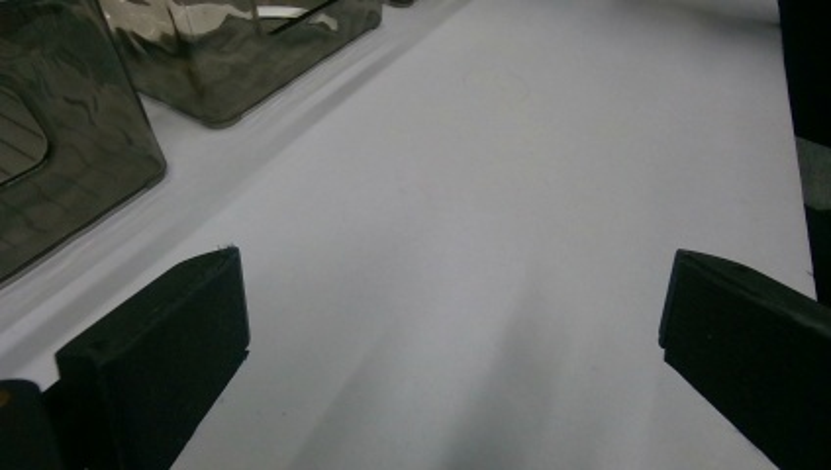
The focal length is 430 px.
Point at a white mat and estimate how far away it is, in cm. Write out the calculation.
Position in the image: (490, 196)
Endpoints: (81, 234), (804, 234)
Size in the image = 804 - 81 = 723 px
Actual size: about 31.2 cm
Depth = focal length * actual size / size in the image = 430 * 31.2 / 723 = 18.6 cm
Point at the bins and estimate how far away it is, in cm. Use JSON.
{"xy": [59, 147], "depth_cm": 13.8}
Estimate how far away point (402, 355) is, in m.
0.14
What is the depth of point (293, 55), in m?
0.22
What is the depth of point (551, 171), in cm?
21.0
